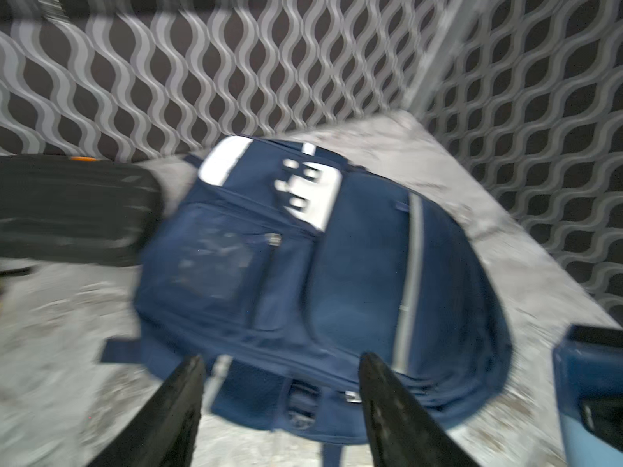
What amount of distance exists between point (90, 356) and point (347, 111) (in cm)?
63.6

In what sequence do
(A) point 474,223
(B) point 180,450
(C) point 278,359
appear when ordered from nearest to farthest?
(B) point 180,450, (C) point 278,359, (A) point 474,223

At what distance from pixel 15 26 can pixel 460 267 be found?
1.999ft

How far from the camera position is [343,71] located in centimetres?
54.6

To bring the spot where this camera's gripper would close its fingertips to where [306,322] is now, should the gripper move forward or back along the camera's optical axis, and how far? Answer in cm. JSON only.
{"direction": "forward", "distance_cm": 18.0}

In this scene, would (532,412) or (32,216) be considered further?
(532,412)

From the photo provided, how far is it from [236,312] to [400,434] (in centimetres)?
23.8

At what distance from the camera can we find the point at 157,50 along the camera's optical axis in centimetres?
36.4

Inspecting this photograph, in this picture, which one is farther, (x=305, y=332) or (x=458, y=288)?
(x=458, y=288)

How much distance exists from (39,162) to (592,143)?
0.868 meters

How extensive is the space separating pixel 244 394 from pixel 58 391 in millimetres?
219

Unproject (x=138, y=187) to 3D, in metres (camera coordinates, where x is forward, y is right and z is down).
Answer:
(0.362, -0.257, -0.064)

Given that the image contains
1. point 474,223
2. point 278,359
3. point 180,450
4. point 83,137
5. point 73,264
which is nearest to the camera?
point 180,450

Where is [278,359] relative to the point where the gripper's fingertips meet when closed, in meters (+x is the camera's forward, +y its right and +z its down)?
(0.172, -0.025, 0.073)

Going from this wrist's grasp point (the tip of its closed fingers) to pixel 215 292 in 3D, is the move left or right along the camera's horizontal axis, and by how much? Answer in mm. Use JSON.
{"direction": "left", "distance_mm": 99}

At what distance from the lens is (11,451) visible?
0.246 m

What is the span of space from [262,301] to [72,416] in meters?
0.242

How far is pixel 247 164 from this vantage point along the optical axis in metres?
0.367

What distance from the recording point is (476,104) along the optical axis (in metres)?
0.602

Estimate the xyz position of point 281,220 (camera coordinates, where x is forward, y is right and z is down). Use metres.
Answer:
(0.332, -0.040, -0.017)

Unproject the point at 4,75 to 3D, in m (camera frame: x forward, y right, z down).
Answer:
(0.309, -0.417, -0.201)

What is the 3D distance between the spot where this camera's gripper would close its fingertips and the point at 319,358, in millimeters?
187

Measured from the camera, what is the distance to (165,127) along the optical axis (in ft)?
1.478

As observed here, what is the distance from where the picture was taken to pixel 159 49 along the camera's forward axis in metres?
0.365

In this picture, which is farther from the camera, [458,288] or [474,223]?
[474,223]

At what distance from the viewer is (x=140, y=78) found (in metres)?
0.380

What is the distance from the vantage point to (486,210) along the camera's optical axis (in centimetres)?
56.2
